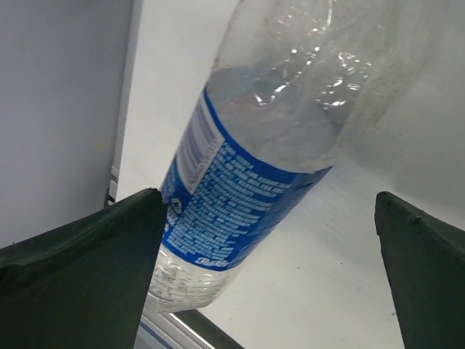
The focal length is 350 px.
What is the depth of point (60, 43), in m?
0.209
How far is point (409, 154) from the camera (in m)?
0.149
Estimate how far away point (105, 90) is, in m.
0.260
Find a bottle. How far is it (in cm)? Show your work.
Position in the image: (364, 42)
Edges: (213, 66), (330, 167)
Size in pixels = √((330 - 213)² + (167 - 66)²) = 155 px
Physical size ≈ 5.6 cm
Depth = focal length · physical size / size in pixels = 350 · 5.6 / 155 = 12.6 cm
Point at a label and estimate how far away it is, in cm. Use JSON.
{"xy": [230, 195], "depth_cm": 12.9}
